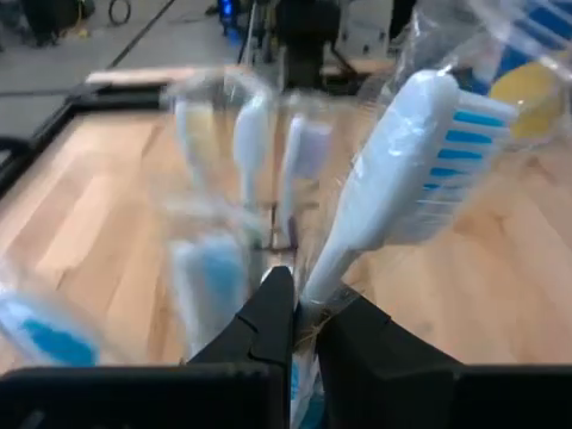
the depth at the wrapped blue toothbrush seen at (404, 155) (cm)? 7
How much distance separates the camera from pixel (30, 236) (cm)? 45
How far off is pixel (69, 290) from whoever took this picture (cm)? 38
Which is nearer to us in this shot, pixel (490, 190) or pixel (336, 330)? pixel (336, 330)
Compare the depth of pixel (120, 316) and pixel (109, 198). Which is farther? pixel (109, 198)
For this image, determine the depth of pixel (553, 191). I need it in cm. 50
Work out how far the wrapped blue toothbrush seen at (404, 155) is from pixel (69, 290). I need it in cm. 40
